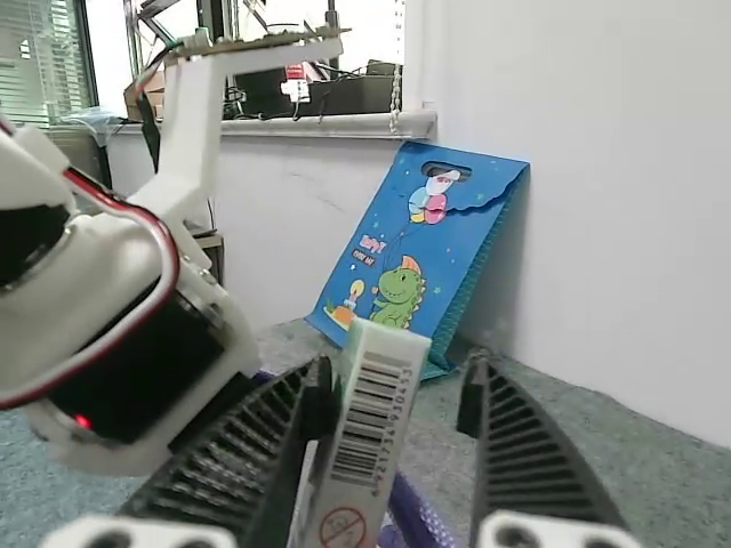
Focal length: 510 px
Query: I want to know how far the cartoon dinosaur at pixel 418,274 is from the camera. Tell me briefly.
Result: Estimated at 55.7 cm.
Query: What depth does the camera see the spot at 672,341 at? Tell me briefly.
Result: The camera is 44.9 cm from the spot at 672,341.
Query: I'd like to know the distance between the spot at 222,446 and the cartoon dinosaur at pixel 418,274. Tell me briefly.
Result: 47.9 cm or so.
Query: I'd like to know the distance between the spot at 54,66 and the spot at 672,341. Tell me briefly.
Result: 286.2 cm
Query: Can you see whether the spot at 684,409 or the spot at 479,59 is farther from the camera? Tell me briefly.
Result: The spot at 479,59, by depth.
Query: I'd like the distance from the camera to the spot at 87,140. Tell me briefly.
Result: 226.7 cm, roughly.
Query: Give the depth of the spot at 222,446 relative to the camera. Tell me briefly.
Result: It's 8.4 cm away.
Query: Say how far the spot at 684,409 is from the spot at 87,140. Tell me briefly.
Result: approx 248.1 cm
